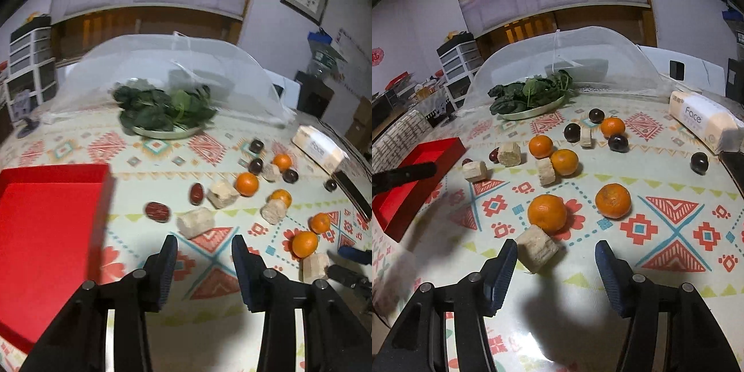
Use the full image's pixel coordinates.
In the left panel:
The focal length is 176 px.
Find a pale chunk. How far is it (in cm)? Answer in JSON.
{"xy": [196, 221], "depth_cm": 17.8}
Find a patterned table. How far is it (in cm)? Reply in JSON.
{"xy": [155, 149], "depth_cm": 28.5}
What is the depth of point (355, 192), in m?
0.33
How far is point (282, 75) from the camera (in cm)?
127.6
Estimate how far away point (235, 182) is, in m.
0.27
